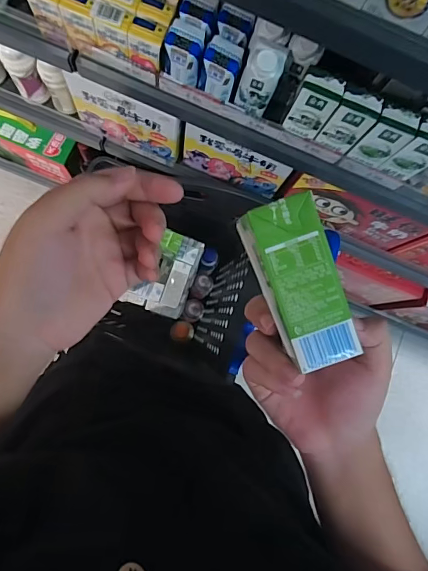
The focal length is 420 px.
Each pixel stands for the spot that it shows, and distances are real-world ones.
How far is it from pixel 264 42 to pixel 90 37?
251mm

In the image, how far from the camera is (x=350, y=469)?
1.024 ft

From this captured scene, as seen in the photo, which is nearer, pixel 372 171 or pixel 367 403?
pixel 367 403

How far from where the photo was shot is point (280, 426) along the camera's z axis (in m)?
0.31

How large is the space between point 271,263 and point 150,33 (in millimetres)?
478

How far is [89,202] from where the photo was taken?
0.23 metres

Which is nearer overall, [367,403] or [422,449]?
[367,403]

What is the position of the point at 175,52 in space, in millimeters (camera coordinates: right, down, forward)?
(-52, -316, 568)

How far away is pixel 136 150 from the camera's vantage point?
3.009ft

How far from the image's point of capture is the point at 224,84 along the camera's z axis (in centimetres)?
59.5

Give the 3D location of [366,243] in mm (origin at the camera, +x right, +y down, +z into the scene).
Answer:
(345, -96, 949)

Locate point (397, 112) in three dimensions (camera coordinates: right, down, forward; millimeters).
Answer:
(243, -228, 554)

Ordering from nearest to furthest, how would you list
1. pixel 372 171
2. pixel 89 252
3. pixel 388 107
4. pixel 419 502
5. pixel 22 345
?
pixel 22 345 → pixel 89 252 → pixel 388 107 → pixel 372 171 → pixel 419 502

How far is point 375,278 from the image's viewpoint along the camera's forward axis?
3.504 feet

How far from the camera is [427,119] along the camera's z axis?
1.826 ft

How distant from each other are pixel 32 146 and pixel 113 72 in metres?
0.53

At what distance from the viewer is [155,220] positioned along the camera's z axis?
26.3 cm

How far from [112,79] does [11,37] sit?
0.19 metres

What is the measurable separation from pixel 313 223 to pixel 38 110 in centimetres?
89.4

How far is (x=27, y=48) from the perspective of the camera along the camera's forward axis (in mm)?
704

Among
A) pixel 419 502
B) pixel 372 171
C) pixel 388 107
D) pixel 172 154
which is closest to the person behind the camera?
pixel 388 107

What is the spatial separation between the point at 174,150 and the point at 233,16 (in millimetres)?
326

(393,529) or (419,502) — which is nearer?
(393,529)
